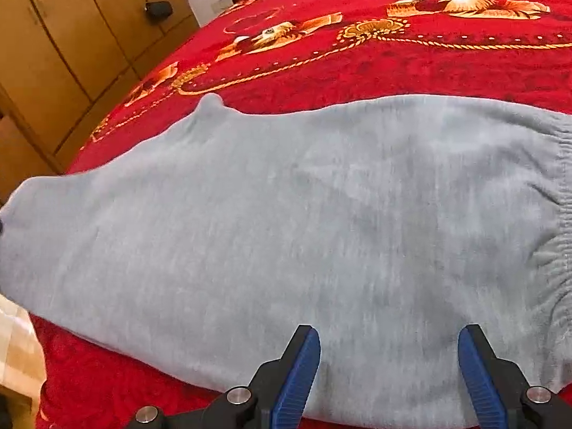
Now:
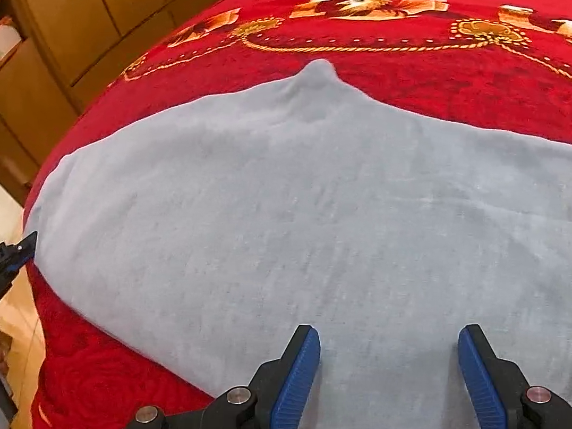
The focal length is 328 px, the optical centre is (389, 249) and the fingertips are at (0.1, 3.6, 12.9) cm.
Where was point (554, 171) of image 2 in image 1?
[372, 122]
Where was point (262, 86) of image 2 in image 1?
[173, 125]
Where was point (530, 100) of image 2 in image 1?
[387, 75]
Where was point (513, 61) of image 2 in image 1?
[383, 48]
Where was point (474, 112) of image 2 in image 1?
[332, 100]
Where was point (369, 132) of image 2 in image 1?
[238, 138]
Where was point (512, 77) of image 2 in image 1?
[376, 62]
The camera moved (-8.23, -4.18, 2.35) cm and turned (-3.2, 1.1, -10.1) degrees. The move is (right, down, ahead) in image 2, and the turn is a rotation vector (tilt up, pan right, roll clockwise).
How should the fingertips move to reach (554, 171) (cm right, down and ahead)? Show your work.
Match in image 1: (372, 122)
Lens distortion: too large to triangulate
Depth by eye ≈ 14.5 cm
Right of the camera ≈ 8.2 cm
Down from the camera ≈ -3.9 cm
From the fingertips = (right, down, depth) − fingertips = (8.2, -3.9, 14.5) − (0.1, 3.6, 12.9) = (8.1, -7.5, 1.6) cm
Would the fingertips close on that exact spot? no
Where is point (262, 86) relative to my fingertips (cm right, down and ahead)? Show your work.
Match in image 1: (173, 125)
Lens distortion: too large to triangulate
Depth by eye ≈ 19.9 cm
Right of the camera ≈ -9.0 cm
Down from the camera ≈ -11.5 cm
From the fingertips = (right, down, depth) − fingertips = (-9.0, -11.5, 19.9) − (0.1, 3.6, 12.9) = (-9.1, -15.1, 7.0) cm
Would the fingertips close on that exact spot? no
